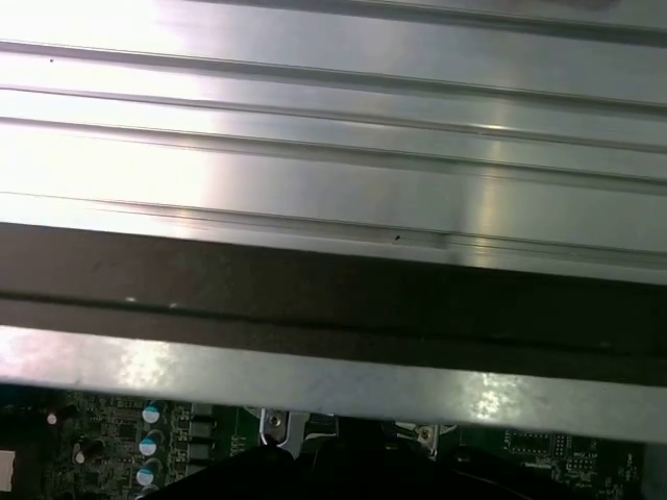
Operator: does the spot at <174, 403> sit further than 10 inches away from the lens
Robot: no
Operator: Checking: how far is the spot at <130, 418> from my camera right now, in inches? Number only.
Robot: 7.8
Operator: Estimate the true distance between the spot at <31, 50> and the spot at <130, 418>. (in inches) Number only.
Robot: 7.7
